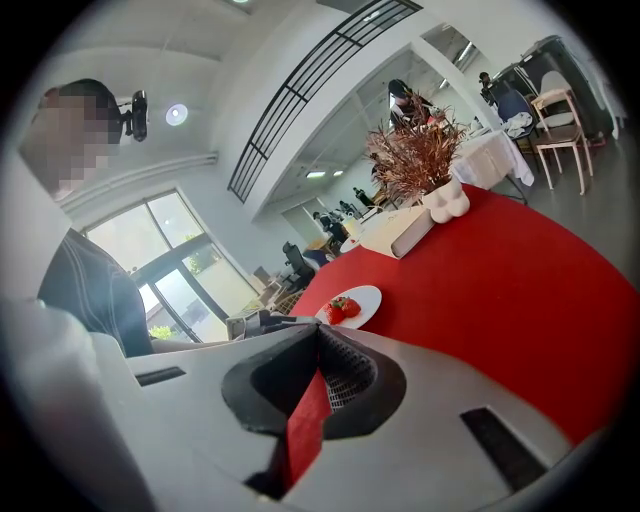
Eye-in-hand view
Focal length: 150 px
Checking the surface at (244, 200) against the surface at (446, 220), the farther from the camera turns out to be the surface at (244, 200).
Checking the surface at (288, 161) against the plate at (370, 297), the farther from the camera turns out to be the surface at (288, 161).
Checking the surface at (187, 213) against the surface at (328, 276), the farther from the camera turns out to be the surface at (187, 213).
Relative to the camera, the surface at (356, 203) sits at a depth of 16.6 feet.
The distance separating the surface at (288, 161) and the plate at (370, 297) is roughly 10.7 feet.
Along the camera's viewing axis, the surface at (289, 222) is 15.4 feet out.
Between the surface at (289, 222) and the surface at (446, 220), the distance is 15.4 feet.
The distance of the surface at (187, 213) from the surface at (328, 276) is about 13.9 feet.
